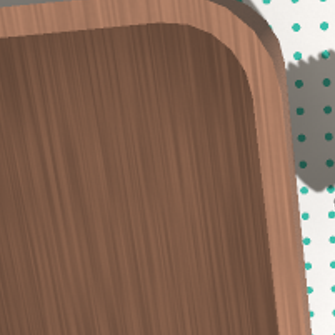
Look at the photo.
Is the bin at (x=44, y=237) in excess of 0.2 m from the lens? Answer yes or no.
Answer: Yes.
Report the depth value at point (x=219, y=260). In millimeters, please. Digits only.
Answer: 239
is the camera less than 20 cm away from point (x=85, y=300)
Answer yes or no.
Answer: No.
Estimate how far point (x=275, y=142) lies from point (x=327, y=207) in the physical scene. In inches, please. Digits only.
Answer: 3.3
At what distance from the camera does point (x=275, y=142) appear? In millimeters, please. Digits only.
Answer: 155
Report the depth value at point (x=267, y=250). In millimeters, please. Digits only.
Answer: 235
